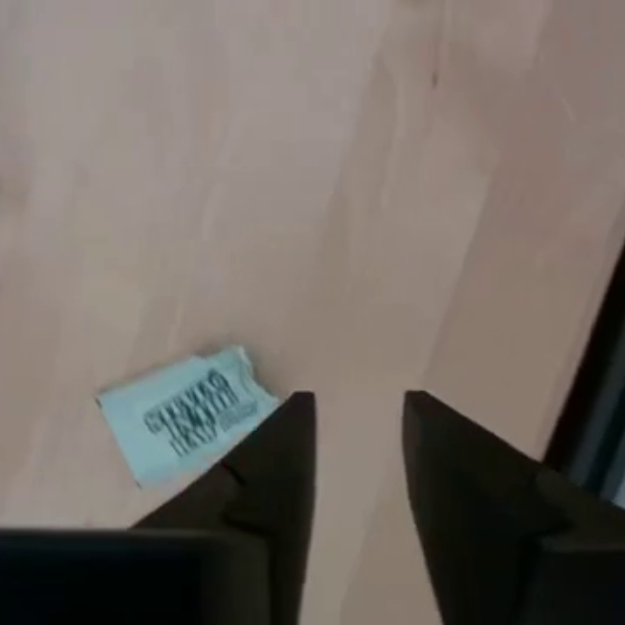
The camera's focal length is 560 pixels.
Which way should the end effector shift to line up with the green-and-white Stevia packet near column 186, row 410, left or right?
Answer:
Left
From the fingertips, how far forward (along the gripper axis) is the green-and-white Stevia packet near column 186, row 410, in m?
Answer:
~0.070 m
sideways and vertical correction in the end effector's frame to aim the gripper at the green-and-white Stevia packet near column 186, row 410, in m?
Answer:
Left: 0.045 m, down: 0.038 m
